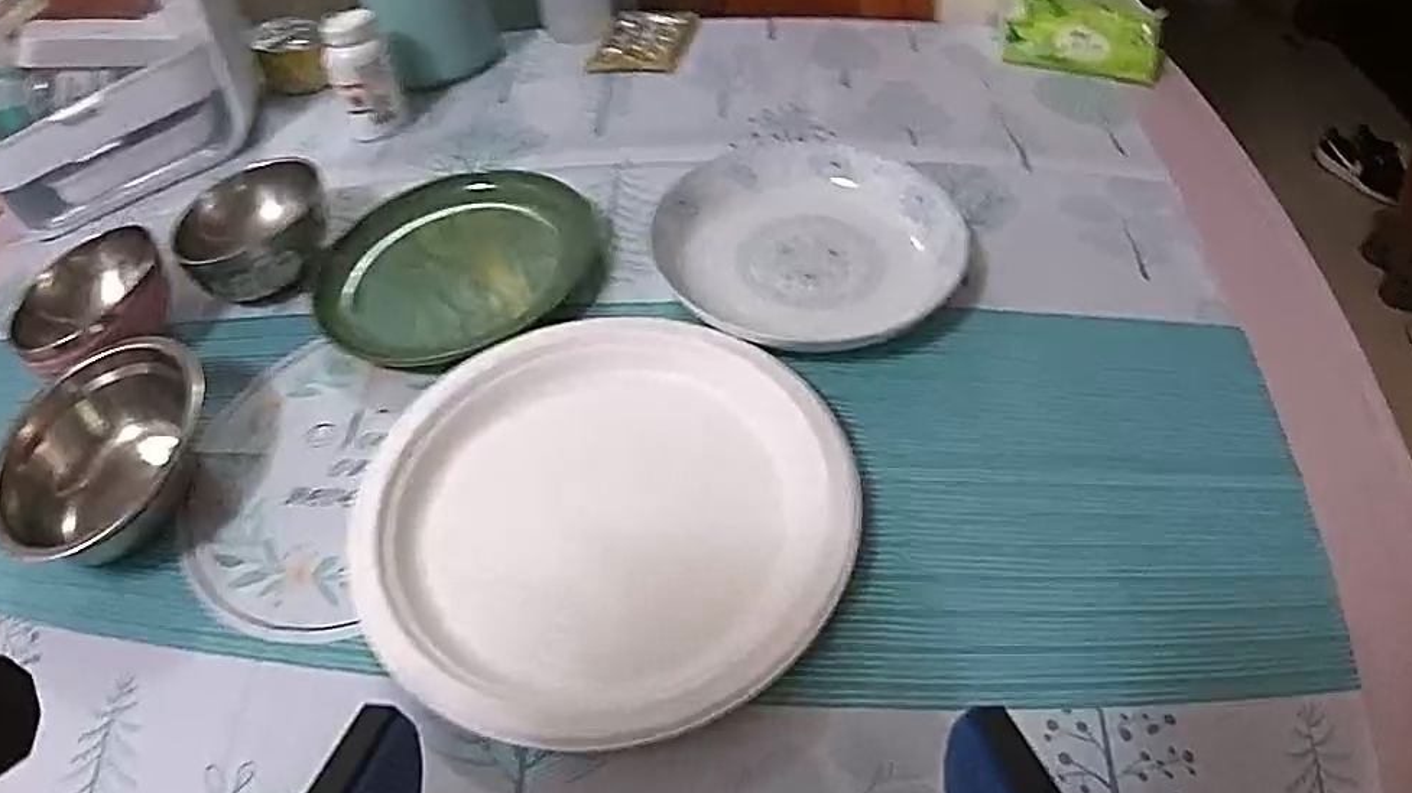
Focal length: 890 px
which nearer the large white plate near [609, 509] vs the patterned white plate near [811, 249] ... the large white plate
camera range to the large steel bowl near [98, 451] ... 17.2 in
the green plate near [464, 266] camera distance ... 19.9 in
